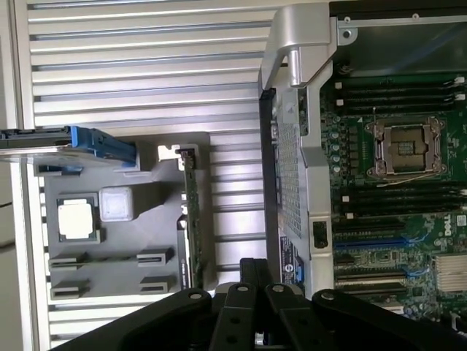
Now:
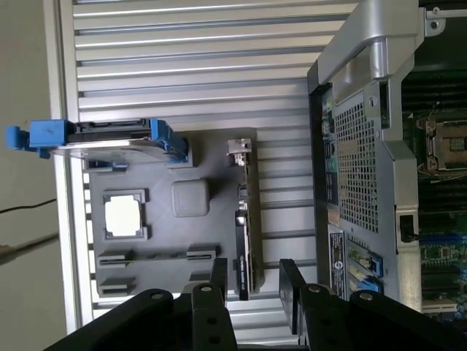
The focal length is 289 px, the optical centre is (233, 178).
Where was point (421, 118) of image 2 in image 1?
[370, 123]
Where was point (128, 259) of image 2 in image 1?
[80, 261]
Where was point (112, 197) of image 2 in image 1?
[65, 201]
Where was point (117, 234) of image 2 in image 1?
[70, 237]
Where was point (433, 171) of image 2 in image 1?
[381, 175]
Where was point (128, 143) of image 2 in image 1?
[55, 150]
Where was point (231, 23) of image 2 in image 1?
[184, 28]
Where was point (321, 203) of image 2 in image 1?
[271, 207]
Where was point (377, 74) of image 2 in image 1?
[294, 82]
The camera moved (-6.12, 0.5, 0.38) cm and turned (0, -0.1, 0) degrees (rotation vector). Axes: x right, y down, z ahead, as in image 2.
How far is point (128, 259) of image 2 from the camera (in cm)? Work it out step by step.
In image 1: (80, 261)
Lens distortion: small
Without the rotation = (80, 261) rotated by (0, 0.1, 0) degrees = (81, 261)
Parallax in x = 81 - 128 = -47 px
Pixels from centre = 81 - 233 = -152 px
Depth = (focal length × move right - pixels from centre × move ahead) / parallax = (289 × (-6.12) - (-152) × 0.38) / (-47) = (-1768.68 - (-57.76)) / (-47) = -1710.92 / (-47) = 36.4 cm
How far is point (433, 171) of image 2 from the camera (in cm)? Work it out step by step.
In image 1: (381, 175)
Lens distortion: small
Without the rotation = (381, 175) rotated by (0, 0.1, 0) degrees = (382, 175)
Parallax in x = 382 - 433 = -51 px
Pixels from centre = 382 - 233 = 149 px
Depth = (focal length × move right - pixels from centre × move ahead) / parallax = (289 × (-6.12) - 149 × 0.38) / (-51) = (-1768.68 - 56.62) / (-51) = -1825.3 / (-51) = 35.8 cm
